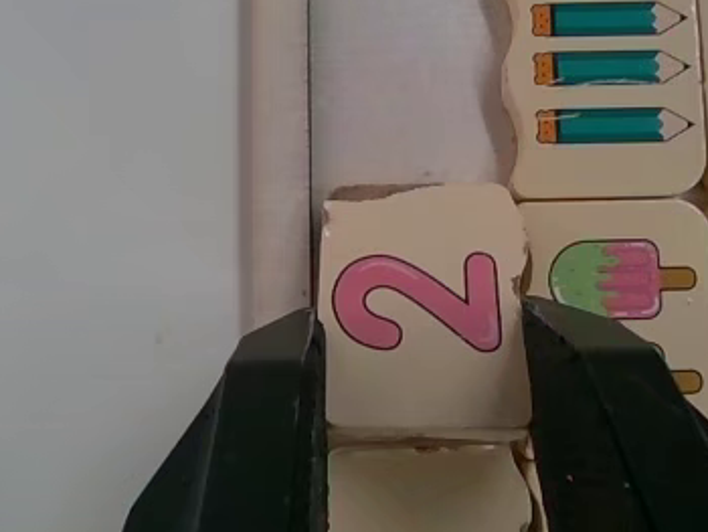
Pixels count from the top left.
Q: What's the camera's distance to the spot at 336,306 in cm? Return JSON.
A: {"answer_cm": 9.9}
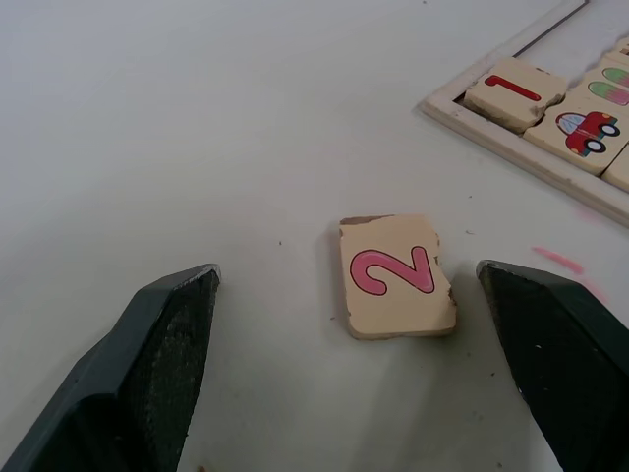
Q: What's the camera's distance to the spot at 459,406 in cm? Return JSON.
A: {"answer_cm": 8.7}
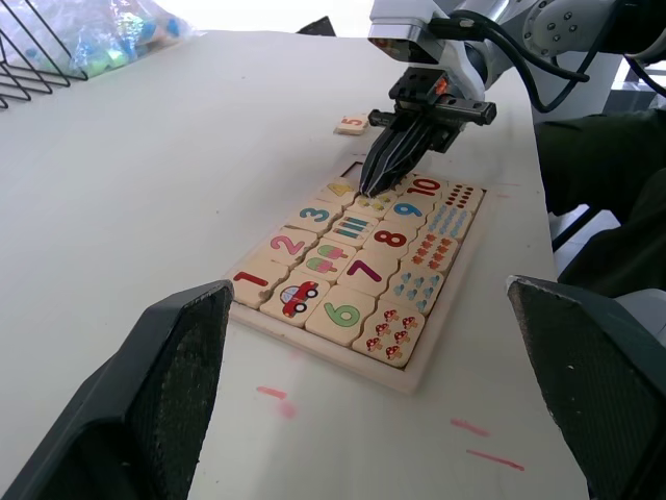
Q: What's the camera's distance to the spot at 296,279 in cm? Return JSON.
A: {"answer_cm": 24.3}
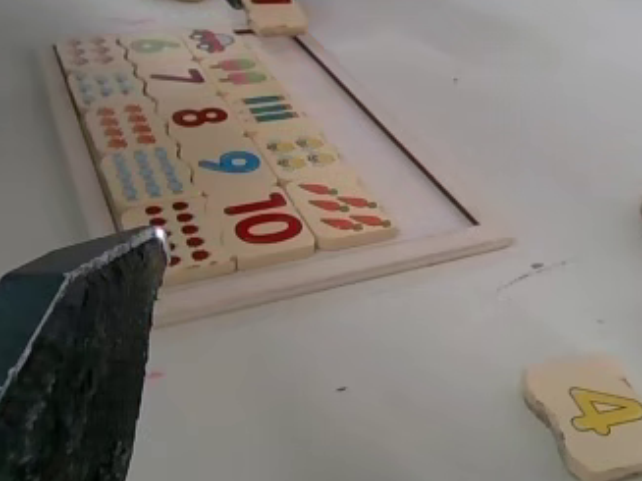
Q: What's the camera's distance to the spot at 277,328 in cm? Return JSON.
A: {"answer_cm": 21.2}
